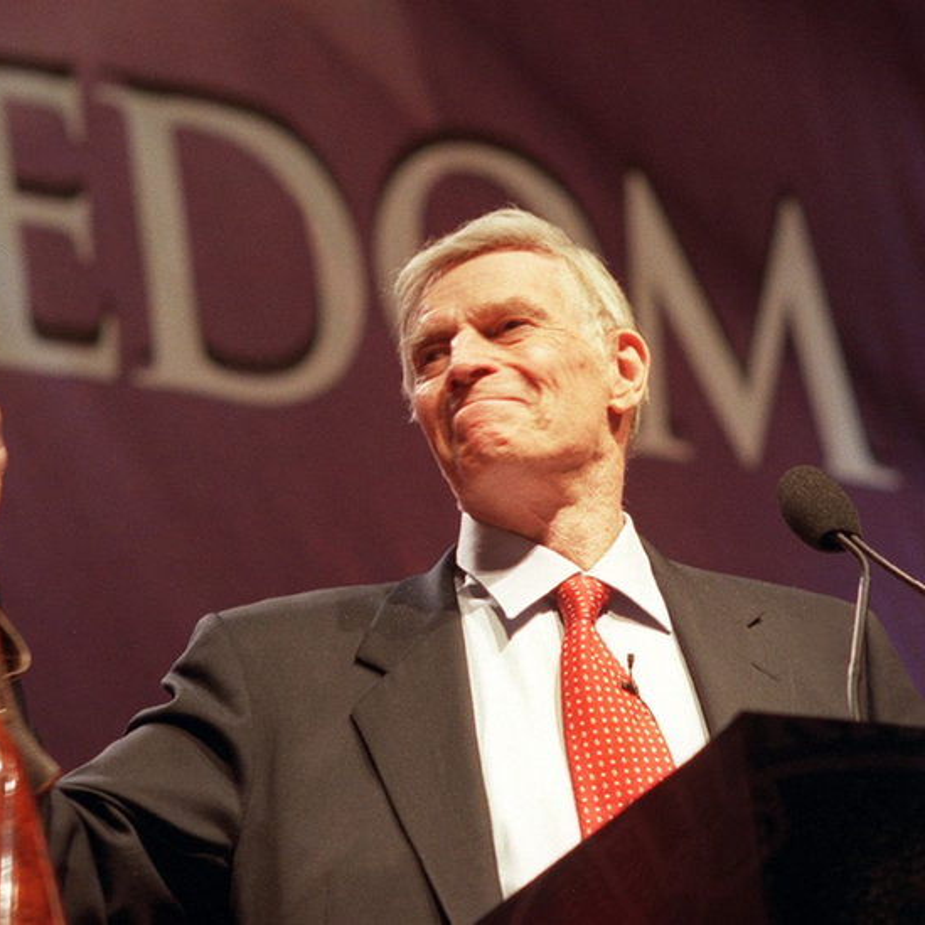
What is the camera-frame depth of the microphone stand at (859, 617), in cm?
625.5
